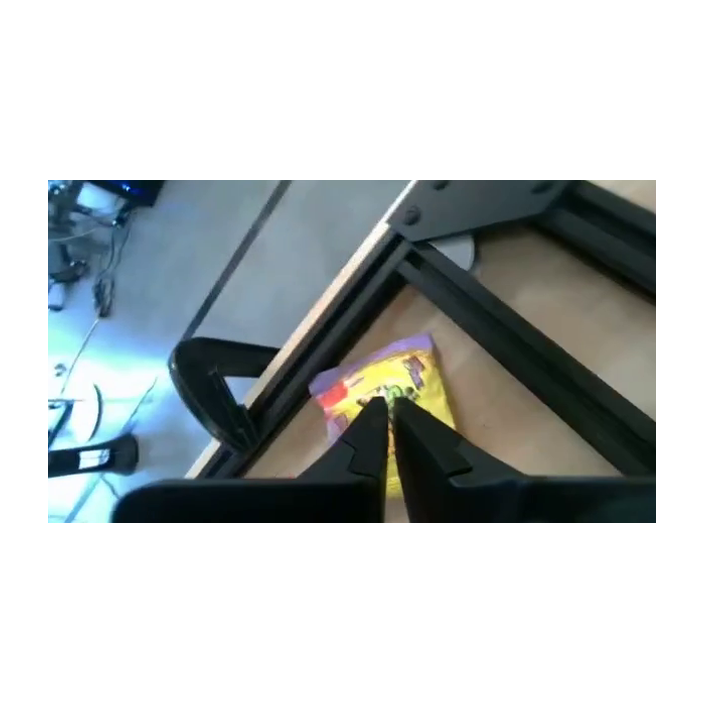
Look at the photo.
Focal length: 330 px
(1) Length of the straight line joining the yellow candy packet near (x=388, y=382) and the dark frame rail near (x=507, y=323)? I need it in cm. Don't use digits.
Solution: Seven centimetres.
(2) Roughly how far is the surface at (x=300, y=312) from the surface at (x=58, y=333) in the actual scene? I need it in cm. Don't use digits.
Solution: Two hundred sixty-eight centimetres.
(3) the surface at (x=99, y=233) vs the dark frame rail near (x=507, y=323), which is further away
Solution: The surface at (x=99, y=233).
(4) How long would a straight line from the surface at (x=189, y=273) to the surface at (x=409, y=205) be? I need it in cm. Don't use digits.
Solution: One hundred ninety-nine centimetres.
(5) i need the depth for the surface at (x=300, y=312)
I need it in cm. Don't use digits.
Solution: One hundred thirty-nine centimetres.
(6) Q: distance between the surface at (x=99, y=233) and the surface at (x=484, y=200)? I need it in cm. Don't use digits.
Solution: Three hundred twenty-seven centimetres.
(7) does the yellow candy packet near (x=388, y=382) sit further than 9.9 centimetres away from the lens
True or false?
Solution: True.
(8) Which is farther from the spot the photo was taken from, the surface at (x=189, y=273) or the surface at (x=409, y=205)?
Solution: The surface at (x=189, y=273).
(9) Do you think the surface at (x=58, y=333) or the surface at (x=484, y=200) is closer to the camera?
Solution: The surface at (x=484, y=200).
